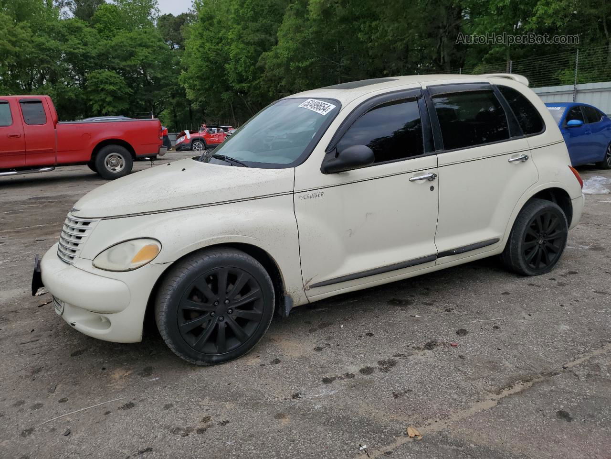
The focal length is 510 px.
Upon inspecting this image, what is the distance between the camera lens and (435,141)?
3.89 meters

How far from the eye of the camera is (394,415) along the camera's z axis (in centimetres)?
266

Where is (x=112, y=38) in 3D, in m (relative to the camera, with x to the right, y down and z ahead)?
(-17.17, -17.00, 45.22)

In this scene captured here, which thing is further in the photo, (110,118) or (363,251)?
(110,118)

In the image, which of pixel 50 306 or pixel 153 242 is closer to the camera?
pixel 153 242

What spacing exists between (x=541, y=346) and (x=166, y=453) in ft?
7.86

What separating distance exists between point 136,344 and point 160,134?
10.1m

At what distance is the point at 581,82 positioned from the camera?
55.9 ft

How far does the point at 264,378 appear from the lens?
121 inches

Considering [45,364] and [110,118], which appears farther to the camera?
[110,118]

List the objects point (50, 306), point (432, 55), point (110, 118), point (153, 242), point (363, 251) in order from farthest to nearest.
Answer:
1. point (432, 55)
2. point (110, 118)
3. point (50, 306)
4. point (363, 251)
5. point (153, 242)

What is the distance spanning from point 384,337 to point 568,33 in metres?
21.8

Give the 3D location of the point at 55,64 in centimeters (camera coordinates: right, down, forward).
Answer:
(-1851, -1216, 3759)

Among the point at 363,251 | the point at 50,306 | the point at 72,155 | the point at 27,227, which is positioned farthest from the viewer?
the point at 72,155

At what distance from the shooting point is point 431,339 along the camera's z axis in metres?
3.47

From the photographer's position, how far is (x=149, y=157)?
12.8 meters

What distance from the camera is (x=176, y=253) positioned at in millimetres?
2979

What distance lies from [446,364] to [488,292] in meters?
1.33

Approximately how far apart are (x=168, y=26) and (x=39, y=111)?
7223 cm

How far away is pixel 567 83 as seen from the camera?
1744 centimetres

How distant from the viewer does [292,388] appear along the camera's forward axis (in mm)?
2943

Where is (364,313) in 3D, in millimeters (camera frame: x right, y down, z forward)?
(459, 652, 3955)

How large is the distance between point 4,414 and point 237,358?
4.33 feet
